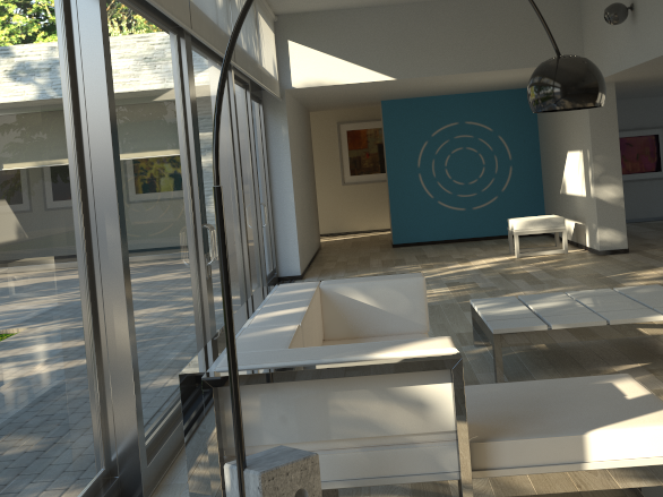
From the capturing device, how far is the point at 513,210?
14.9 meters

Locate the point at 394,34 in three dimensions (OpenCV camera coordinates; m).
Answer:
(0.72, -2.44, 11.33)

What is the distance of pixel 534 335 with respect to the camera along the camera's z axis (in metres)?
5.37

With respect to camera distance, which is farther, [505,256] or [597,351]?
[505,256]

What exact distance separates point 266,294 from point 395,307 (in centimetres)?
65

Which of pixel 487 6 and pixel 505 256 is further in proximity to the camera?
pixel 505 256

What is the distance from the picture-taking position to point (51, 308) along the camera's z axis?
135 inches

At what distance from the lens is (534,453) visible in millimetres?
3072

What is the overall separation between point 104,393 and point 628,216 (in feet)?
43.4

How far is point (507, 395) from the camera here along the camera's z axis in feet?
11.8

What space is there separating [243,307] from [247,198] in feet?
14.7

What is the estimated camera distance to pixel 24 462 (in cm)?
308

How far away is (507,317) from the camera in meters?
5.73

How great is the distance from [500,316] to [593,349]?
0.77m

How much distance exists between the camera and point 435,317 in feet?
26.1

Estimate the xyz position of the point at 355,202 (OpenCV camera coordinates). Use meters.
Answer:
(0.46, -0.87, 18.77)

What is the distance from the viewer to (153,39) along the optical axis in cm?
497

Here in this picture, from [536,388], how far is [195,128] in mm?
2839

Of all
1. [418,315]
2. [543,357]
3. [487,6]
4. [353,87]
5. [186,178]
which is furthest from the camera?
[353,87]

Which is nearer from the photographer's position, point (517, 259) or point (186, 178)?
point (186, 178)

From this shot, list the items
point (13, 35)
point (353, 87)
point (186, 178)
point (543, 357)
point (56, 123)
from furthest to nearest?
point (353, 87)
point (543, 357)
point (186, 178)
point (56, 123)
point (13, 35)

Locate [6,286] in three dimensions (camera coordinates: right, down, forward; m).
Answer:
(-0.97, 0.11, 3.02)

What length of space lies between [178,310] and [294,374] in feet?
7.24
